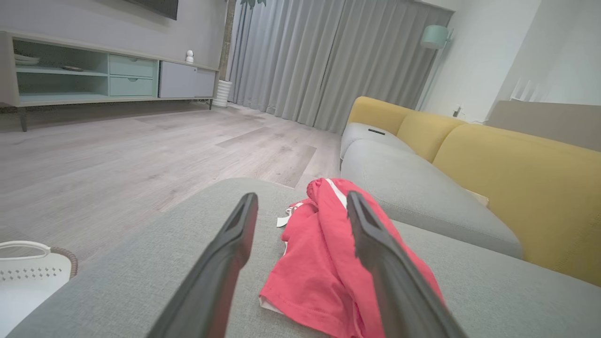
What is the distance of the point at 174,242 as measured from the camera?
30.9 cm

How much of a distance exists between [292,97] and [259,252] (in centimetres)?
376.6

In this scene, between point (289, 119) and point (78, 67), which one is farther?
point (289, 119)

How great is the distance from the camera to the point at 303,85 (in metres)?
3.704

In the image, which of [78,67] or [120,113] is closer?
[78,67]

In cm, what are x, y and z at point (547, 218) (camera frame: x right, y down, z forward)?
(80.2, 12.9, 70.3)

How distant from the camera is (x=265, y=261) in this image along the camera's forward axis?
30.6cm

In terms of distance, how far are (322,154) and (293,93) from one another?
185.0 cm

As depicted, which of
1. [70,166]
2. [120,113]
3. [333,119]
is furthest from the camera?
[333,119]

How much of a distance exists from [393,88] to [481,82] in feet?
5.671

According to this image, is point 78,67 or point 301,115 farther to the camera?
point 301,115

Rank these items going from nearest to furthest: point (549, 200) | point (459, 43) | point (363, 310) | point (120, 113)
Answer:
point (363, 310), point (549, 200), point (120, 113), point (459, 43)

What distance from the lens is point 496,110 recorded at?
63.61 inches

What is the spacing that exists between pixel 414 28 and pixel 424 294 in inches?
163.80

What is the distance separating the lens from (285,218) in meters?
0.402

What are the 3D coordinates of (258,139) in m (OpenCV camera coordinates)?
(-0.410, -0.390, 2.252)

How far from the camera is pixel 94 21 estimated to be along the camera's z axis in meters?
1.618

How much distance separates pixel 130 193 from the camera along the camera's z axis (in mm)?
964

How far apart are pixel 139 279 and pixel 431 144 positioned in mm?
1921

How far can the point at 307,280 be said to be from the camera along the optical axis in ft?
0.847

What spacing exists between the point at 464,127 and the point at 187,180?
5.589 ft

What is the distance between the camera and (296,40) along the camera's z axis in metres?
3.507

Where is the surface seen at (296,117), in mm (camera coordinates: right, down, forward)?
(-64, -1056, 3891)
